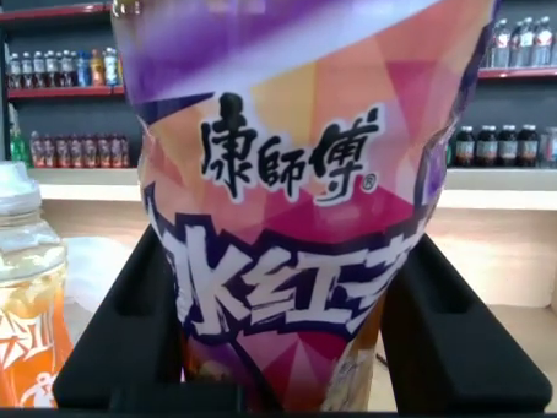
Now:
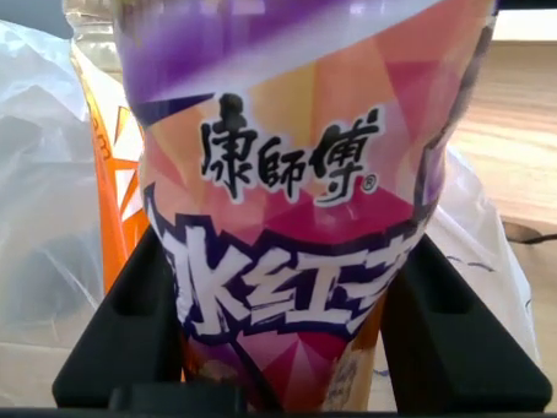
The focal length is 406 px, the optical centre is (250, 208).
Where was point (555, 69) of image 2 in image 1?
hidden
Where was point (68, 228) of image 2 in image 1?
out of view
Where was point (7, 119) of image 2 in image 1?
out of view
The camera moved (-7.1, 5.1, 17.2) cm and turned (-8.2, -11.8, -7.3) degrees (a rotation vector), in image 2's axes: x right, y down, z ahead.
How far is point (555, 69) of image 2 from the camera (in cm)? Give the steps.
In image 1: hidden, so can't triangulate
Estimated depth ≈ 35.3 cm
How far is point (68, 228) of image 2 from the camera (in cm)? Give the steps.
In image 1: out of view, so can't triangulate
Estimated depth ≈ 24.7 cm
